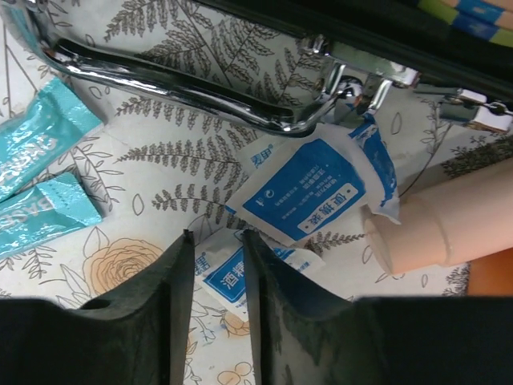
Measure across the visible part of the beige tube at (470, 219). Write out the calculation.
Actual size ≈ 3.1 cm
Opposite edges: (457, 178), (483, 256)
Size in the image = √((483 - 457)² + (256 - 178)²) = 82 px
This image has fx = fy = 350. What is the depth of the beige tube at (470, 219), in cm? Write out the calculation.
Depth = focal length · actual size / size in the image = 350 · 3.1 / 82 = 13.2 cm
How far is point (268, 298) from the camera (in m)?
0.080
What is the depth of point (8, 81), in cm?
12.2
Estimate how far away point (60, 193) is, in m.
0.136
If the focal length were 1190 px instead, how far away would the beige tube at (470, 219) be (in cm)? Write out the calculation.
Depth = focal length · actual size / size in the image = 1190 · 3.1 / 82 = 45.0 cm
